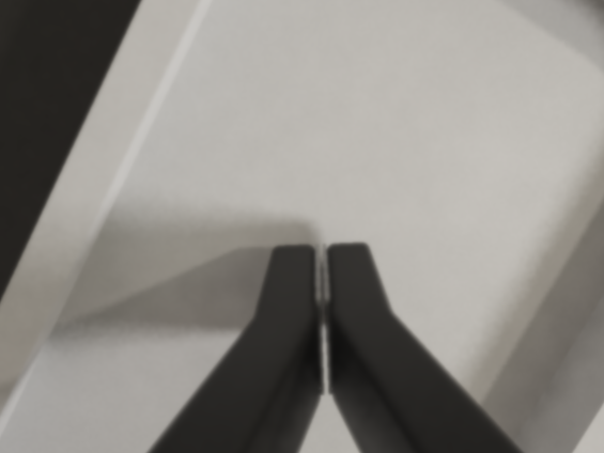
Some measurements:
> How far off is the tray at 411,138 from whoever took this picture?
0.117 metres
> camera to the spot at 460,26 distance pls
0.114 metres
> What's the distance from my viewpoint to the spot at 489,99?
0.117 metres
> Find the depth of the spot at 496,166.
0.120 metres
